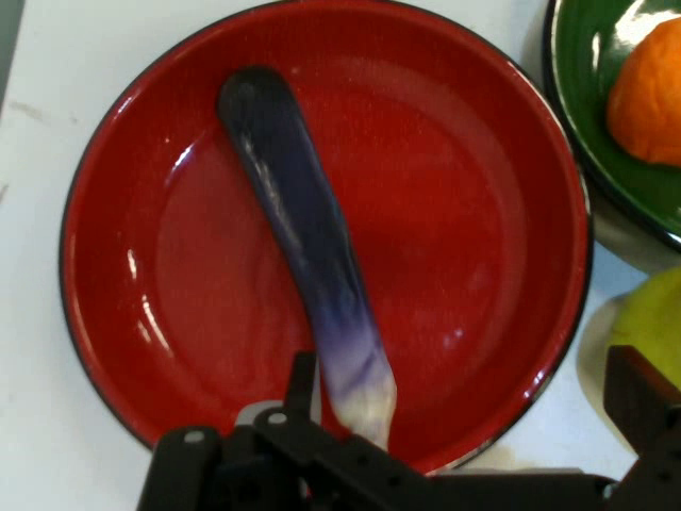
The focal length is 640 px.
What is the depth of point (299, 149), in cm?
29.4
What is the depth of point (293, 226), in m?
0.287
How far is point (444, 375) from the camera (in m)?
0.295
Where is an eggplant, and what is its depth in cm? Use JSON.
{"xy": [259, 111], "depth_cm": 30.1}
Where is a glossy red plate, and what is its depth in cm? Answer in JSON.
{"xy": [445, 157], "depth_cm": 32.8}
